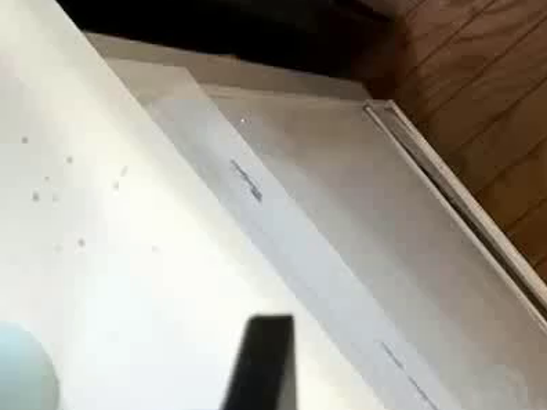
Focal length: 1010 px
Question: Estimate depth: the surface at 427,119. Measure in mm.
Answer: 1274 millimetres

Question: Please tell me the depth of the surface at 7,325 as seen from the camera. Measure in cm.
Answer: 41.2 centimetres

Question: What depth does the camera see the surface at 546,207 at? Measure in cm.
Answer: 122.9 centimetres

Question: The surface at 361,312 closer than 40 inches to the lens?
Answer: yes

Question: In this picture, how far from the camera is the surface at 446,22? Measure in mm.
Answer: 1257 millimetres

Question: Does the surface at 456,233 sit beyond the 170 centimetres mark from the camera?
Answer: no

